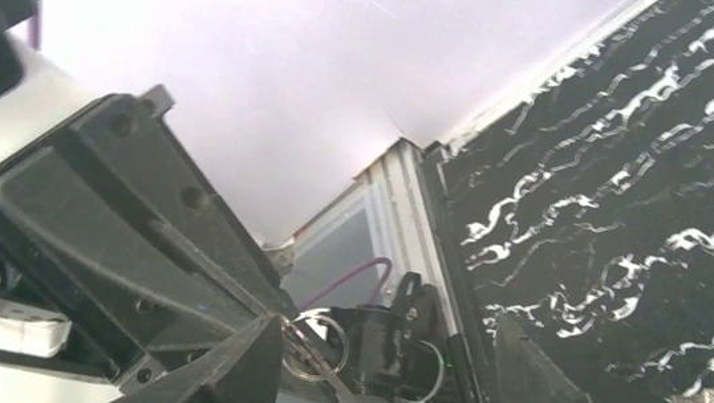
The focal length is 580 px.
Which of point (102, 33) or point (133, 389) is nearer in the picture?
point (133, 389)

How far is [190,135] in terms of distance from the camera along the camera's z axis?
72.9 cm

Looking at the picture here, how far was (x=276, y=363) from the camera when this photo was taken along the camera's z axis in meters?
0.139

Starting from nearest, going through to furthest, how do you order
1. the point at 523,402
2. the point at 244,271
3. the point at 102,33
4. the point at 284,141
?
1. the point at 523,402
2. the point at 244,271
3. the point at 102,33
4. the point at 284,141

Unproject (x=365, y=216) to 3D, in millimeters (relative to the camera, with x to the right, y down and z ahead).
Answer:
(13, 22, 787)

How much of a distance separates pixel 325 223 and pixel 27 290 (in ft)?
1.857

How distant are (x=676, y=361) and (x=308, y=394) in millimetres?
366

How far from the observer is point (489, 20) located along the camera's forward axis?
65.6 centimetres

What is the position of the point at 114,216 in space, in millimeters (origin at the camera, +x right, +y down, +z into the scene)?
(-77, 5, 189)

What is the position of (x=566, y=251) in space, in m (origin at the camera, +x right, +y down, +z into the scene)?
(0.200, 0.048, 0.535)

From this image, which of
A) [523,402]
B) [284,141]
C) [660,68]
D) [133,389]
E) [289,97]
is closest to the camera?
[523,402]

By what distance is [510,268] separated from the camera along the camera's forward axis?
1.891ft

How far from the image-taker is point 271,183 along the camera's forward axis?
2.661 ft

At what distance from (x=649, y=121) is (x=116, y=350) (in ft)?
1.620

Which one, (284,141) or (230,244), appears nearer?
(230,244)

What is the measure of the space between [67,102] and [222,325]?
0.312 feet

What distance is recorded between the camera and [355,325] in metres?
0.510

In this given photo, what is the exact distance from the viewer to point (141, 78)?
0.656 meters

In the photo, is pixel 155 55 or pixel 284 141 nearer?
pixel 155 55

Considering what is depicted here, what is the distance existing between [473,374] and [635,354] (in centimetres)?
16.6

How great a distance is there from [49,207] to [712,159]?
1.600 ft

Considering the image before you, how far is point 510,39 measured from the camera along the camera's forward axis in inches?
26.70

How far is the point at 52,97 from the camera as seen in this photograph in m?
0.205
